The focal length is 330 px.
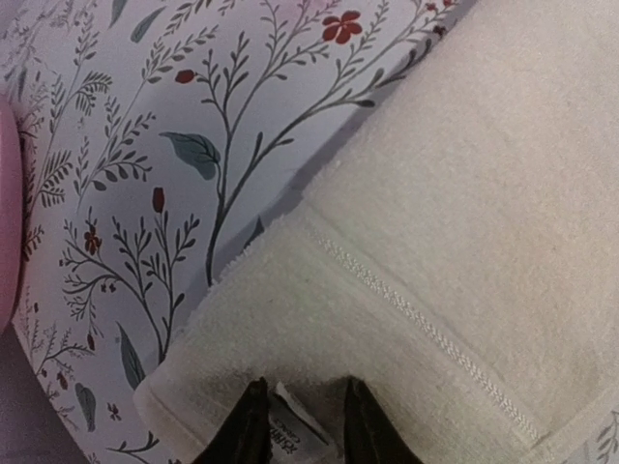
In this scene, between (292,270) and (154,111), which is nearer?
(292,270)

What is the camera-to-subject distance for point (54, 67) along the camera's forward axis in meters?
0.15

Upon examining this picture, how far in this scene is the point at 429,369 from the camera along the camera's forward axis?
8.1 cm

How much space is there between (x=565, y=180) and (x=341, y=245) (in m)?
0.07

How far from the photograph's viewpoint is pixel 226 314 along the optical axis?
0.10m

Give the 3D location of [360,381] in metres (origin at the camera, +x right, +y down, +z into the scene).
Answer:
(0.015, 0.044, 0.087)

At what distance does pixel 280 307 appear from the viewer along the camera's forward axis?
0.09 meters

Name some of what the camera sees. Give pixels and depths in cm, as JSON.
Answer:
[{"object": "label", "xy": [296, 421], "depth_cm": 9.1}]

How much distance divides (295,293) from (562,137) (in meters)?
0.09

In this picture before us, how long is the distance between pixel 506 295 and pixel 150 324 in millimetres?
127

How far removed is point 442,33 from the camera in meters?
0.09

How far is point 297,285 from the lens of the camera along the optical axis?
0.304ft

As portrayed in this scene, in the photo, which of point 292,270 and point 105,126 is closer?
point 292,270

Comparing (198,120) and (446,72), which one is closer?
(446,72)

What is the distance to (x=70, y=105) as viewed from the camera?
142 millimetres

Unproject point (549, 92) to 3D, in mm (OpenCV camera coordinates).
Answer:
(76, -43, 78)

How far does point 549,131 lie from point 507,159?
2.1 cm

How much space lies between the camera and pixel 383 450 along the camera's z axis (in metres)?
0.06
